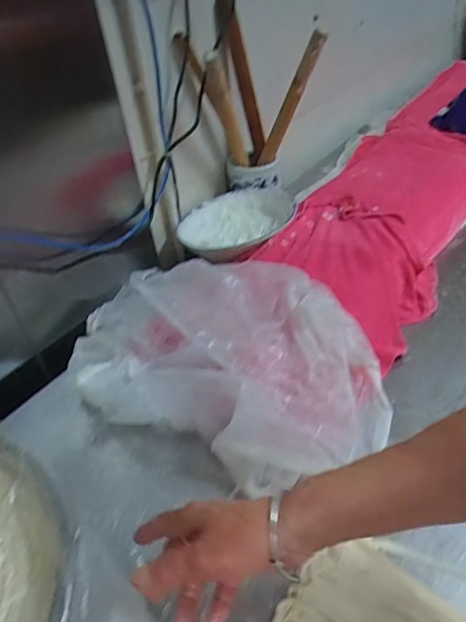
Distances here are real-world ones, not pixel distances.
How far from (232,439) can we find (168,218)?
18.96 inches

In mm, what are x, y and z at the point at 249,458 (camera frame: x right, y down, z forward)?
(17, 158, 523)

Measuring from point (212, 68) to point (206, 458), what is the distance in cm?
59.8

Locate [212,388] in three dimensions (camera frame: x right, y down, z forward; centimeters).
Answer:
(-2.4, 8.9, 56.2)

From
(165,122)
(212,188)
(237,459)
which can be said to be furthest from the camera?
(212,188)

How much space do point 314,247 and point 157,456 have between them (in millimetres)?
378

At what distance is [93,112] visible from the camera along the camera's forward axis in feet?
2.321

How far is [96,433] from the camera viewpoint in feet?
2.053

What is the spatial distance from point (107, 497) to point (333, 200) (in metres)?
0.603

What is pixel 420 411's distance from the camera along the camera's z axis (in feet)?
2.061

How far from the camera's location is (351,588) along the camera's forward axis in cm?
46.2

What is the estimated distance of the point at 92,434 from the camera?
0.625 metres

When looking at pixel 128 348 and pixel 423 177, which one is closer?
pixel 128 348

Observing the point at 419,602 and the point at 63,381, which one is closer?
the point at 419,602

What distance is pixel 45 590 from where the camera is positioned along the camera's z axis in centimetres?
40.9

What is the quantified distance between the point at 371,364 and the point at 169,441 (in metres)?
0.274

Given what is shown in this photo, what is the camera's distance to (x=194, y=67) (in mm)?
765

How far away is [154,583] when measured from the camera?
0.353 m

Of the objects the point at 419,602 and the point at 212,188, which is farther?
the point at 212,188

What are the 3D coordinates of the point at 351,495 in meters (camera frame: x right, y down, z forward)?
(0.081, 0.126, 0.334)

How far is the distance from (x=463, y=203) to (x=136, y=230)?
0.654 metres

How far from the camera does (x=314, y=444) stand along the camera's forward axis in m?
0.533

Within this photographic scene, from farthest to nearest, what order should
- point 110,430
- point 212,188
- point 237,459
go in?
point 212,188
point 110,430
point 237,459
